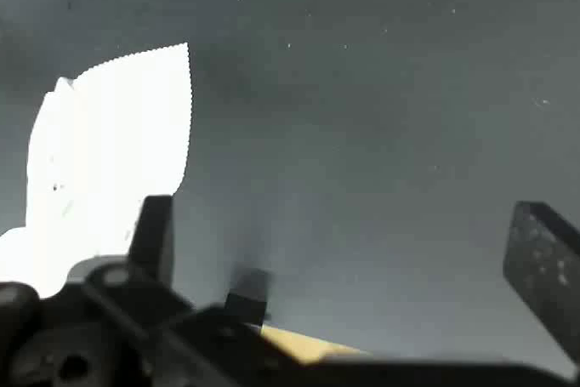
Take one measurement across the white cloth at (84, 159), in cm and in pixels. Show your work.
True size ≈ 8.6 cm
Opposite edges: (29, 139), (174, 192)
Apparent size = sqrt((174 - 29)^2 + (192 - 139)^2) = 154 px
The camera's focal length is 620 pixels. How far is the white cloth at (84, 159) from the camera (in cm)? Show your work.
Distance from the camera = focal length * true size / apparent size = 620 * 8.6 / 154 = 34.6 cm
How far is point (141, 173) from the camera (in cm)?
32.8
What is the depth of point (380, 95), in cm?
52.3
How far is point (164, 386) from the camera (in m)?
0.096
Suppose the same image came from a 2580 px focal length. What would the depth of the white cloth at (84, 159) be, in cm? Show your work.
Distance from the camera = focal length * true size / apparent size = 2580 * 8.6 / 154 = 144.1 cm
